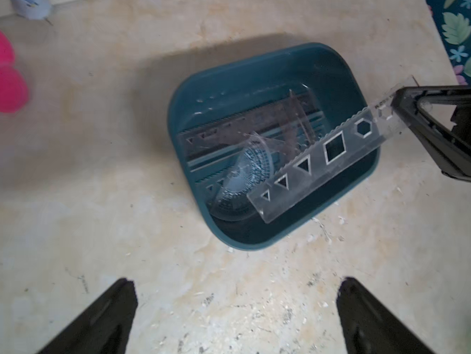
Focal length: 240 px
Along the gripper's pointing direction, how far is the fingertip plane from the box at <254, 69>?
~21.8cm
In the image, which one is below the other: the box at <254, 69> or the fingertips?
the fingertips
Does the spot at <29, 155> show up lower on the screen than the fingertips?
no
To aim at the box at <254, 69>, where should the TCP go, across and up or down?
right: 1.6cm; up: 4.7cm
